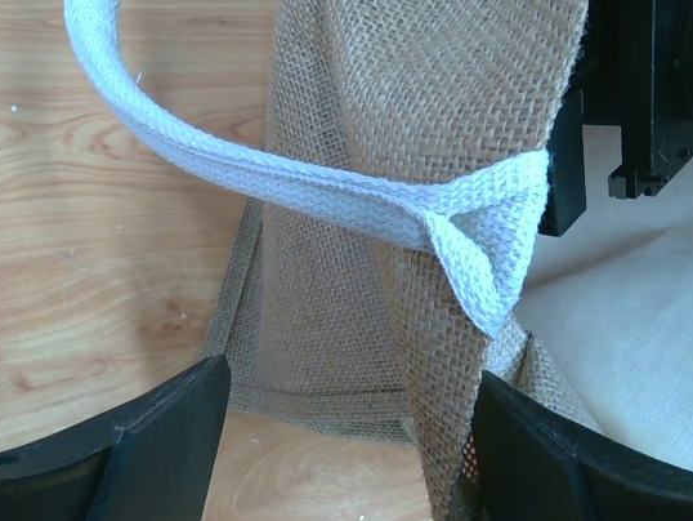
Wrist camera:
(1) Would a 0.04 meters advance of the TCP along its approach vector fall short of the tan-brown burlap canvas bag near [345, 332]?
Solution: No
